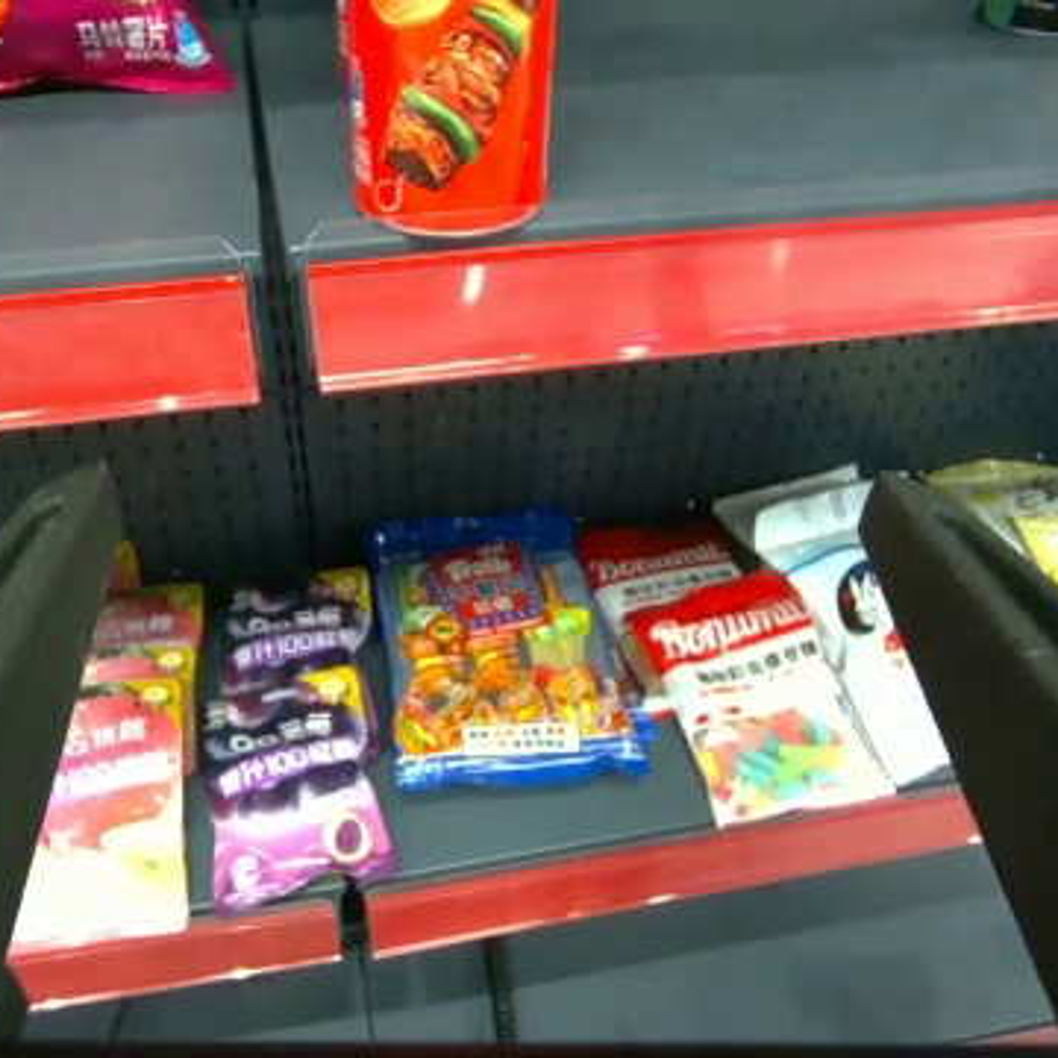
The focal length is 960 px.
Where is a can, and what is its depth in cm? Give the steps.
Location: (448, 57)
Endpoints: (354, 119), (548, 119)
Size in the image = 548 − 354 = 194 px
Actual size ≈ 5.9 cm
Depth = focal length × actual size / size in the image = 960 × 5.9 / 194 = 29.2 cm
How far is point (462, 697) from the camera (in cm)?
63.6
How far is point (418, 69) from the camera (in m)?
0.271
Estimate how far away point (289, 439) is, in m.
0.705
